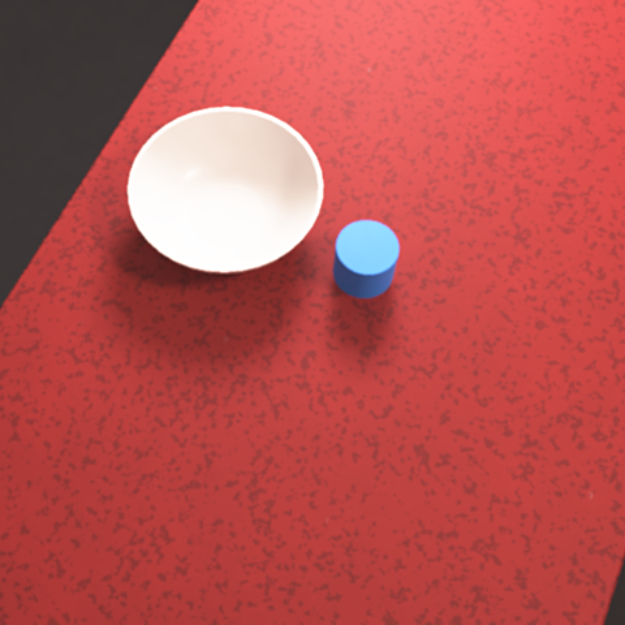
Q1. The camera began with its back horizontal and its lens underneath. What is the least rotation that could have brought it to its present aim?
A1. 27 degrees

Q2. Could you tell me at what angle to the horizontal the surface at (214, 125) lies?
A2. 63 degrees

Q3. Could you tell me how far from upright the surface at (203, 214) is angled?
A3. 90 degrees

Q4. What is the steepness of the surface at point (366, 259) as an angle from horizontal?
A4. 0 degrees

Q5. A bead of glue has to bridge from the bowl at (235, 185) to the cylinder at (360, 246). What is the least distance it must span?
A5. 23 millimetres

